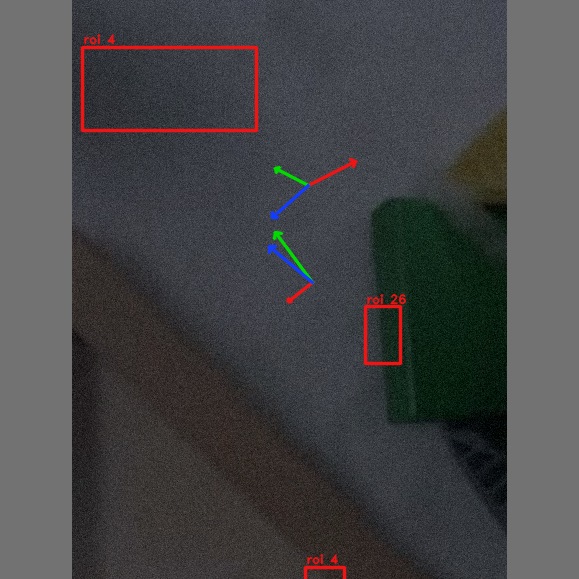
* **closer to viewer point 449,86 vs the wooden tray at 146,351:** wooden tray at 146,351
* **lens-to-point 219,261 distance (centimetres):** 10.9
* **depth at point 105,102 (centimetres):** 10.7
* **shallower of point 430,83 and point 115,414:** point 115,414
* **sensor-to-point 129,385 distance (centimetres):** 10.2
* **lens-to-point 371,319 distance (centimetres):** 11.6
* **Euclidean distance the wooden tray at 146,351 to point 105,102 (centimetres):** 3.7
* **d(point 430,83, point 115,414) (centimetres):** 7.5
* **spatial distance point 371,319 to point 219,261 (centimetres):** 2.7
